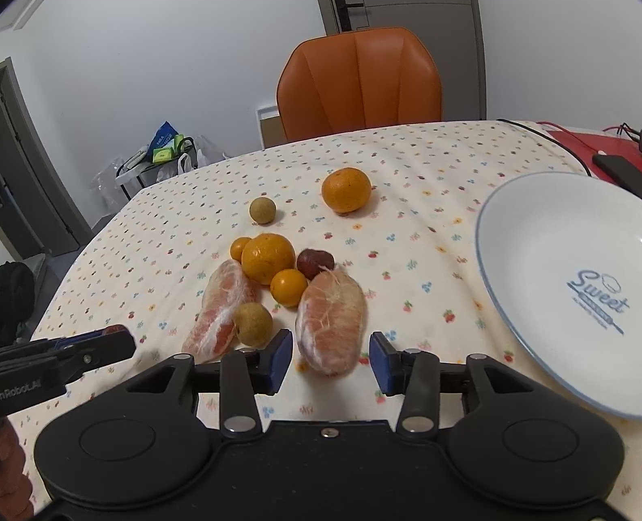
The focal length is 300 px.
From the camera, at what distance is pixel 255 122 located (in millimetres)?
1758

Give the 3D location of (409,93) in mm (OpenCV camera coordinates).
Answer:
(247, -475, 739)

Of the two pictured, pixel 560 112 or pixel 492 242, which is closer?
pixel 492 242

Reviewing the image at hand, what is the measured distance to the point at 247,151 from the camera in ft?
6.210

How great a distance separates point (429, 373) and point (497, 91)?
6.005ft

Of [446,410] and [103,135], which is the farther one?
[103,135]

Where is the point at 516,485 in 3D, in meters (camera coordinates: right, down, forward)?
(0.033, 0.038, 0.032)

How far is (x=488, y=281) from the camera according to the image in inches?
5.40

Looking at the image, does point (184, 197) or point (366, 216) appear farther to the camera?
point (184, 197)

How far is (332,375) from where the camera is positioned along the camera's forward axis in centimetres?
16.3

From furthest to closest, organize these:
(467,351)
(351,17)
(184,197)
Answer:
(351,17) > (184,197) > (467,351)

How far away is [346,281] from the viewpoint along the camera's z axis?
194 millimetres

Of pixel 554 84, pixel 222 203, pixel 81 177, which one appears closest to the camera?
pixel 222 203

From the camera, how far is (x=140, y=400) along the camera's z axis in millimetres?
58

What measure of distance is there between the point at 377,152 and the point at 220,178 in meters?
0.232

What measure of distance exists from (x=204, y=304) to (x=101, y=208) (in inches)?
112.76

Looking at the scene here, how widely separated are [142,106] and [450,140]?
2.142 metres

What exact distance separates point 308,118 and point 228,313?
80.3cm

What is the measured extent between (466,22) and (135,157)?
226.7cm

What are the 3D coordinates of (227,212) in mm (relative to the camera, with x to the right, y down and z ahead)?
(-108, -55, 334)

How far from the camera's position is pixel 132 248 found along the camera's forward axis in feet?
1.124

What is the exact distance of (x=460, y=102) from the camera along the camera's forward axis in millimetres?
1540

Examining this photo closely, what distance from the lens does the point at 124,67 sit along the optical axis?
1.430m
